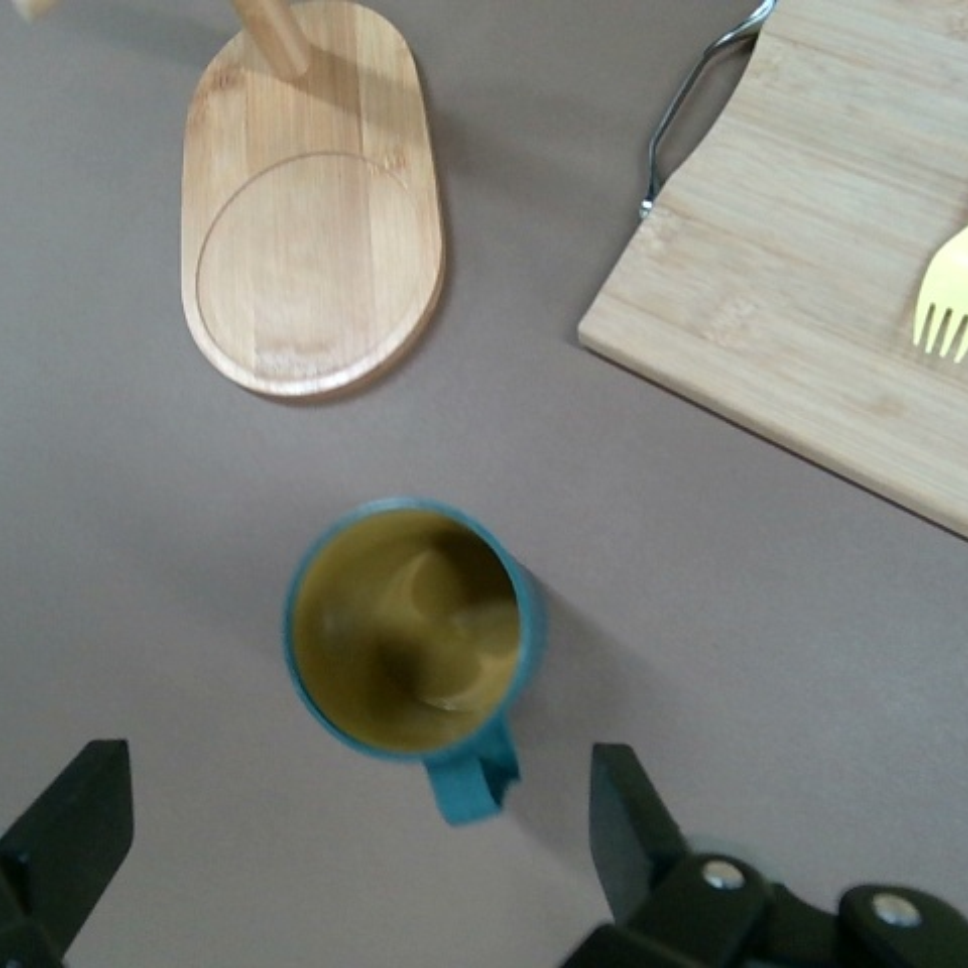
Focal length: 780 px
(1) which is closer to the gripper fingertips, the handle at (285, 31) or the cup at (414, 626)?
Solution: The cup
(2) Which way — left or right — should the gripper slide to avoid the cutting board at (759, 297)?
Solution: Left
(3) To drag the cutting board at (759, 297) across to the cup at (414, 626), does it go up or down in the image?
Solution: Down
